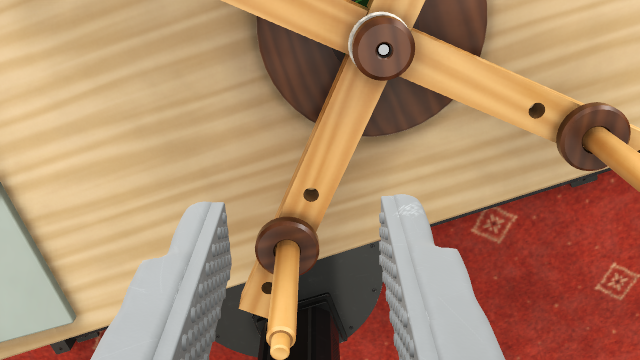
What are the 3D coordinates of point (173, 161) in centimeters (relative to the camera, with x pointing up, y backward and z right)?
(1.4, -47.0, -11.5)

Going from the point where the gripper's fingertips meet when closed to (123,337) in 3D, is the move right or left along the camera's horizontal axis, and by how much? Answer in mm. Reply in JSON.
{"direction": "left", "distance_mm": 31}

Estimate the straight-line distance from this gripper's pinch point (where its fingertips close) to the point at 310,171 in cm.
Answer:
23.3

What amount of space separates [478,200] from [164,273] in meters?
0.395

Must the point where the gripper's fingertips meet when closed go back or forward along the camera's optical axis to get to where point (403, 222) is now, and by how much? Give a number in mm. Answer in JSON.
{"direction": "back", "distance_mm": 20}

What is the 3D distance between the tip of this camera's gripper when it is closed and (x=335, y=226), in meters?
0.332

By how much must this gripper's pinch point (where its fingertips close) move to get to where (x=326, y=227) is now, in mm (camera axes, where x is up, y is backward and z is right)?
(-25, -331, 10)

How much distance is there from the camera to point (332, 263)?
1157mm

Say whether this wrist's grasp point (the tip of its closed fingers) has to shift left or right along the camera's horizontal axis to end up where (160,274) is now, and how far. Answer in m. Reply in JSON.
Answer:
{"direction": "left", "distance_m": 0.029}

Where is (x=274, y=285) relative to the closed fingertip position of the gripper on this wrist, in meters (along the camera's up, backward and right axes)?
(-0.049, -0.196, -0.023)

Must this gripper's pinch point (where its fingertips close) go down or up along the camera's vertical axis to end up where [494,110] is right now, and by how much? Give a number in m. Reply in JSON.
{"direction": "up", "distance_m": 0.058}

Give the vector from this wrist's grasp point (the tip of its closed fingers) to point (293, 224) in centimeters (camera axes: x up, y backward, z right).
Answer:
(-1.6, -23.7, -1.3)

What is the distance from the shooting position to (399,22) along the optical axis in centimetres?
33.7

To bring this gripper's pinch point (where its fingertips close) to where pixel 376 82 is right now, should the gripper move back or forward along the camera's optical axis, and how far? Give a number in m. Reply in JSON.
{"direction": "forward", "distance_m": 0.209}

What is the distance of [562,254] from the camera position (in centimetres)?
143.1

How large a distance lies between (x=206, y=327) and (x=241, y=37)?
33.5 cm

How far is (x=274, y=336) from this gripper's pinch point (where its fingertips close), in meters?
0.170

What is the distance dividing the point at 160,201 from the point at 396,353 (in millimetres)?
1188

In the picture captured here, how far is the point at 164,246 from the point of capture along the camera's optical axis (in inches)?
19.70

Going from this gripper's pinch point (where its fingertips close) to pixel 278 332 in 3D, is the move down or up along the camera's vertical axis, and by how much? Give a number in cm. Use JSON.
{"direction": "down", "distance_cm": 6.7}
